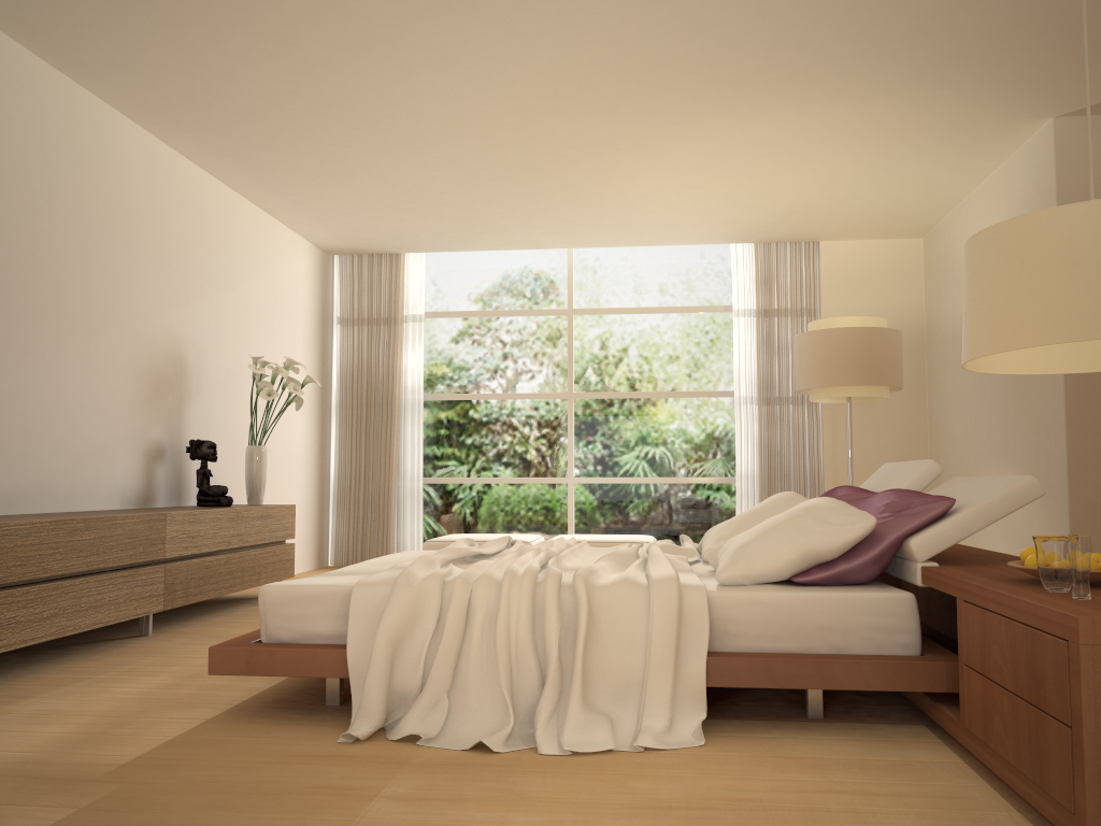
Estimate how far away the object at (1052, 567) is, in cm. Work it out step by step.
Endpoints: (1051, 535), (1056, 592)
Real span ≈ 15.0 cm
Span in pixels = √((1056 - 1051)² + (592 - 535)²) = 57 px
Focal length ≈ 950 px
Depth = focal length × real span / span in pixels = 950 × 15.0 / 57 = 250.0 cm
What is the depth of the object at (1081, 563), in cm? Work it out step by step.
Endpoints: (1079, 534), (1083, 600)
Real span ≈ 16.0 cm
Span in pixels = √((1083 - 1079)² + (600 - 534)²) = 66 px
Depth = focal length × real span / span in pixels = 950 × 16.0 / 66 = 230.3 cm
